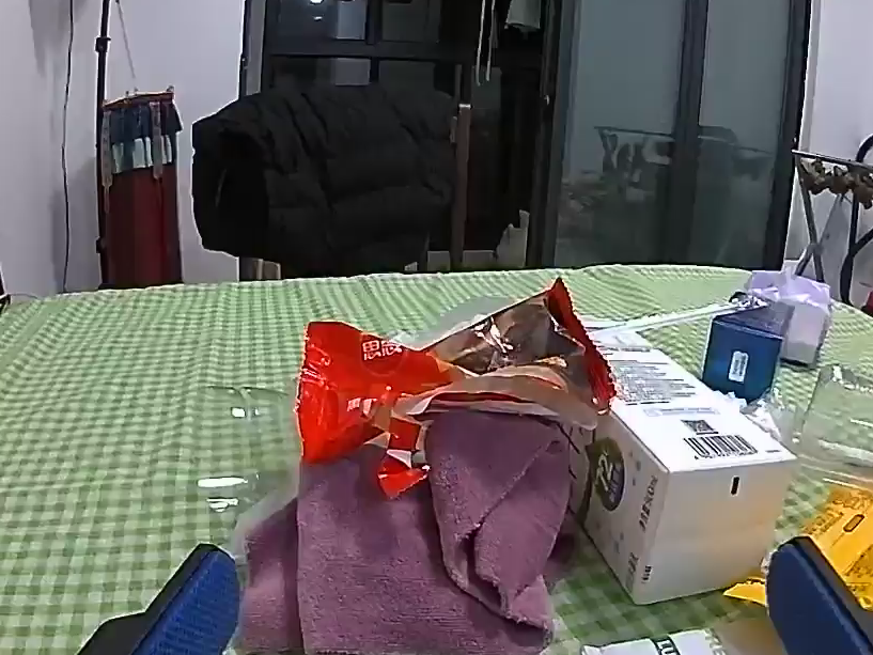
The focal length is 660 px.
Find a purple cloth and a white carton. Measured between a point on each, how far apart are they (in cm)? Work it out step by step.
Purple cloth: pixel (424, 556), depth ≈ 24.6 cm
White carton: pixel (681, 470), depth ≈ 25.2 cm
Offset in the image plane ≈ 10.6 cm
Depth offset = 25.2 − 24.6 = 0.6 cm
Distance = √(offset in the image plane² + depth offset²) = √(10.6² + 0.6²) = 10.6 cm
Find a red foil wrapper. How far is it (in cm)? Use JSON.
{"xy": [446, 372], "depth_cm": 28.3}
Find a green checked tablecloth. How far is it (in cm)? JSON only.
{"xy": [104, 415], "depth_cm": 40.0}
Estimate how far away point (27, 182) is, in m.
1.359
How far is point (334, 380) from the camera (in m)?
0.283
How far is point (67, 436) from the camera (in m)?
0.365
